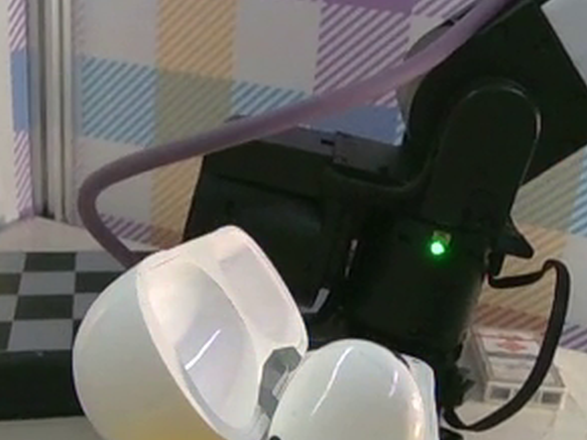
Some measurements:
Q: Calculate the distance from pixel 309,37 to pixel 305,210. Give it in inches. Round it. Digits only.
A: 19
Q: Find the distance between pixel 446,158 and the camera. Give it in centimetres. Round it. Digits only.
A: 28
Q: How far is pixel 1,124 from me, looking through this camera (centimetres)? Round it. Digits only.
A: 83
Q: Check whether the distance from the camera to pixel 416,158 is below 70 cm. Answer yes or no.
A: Yes
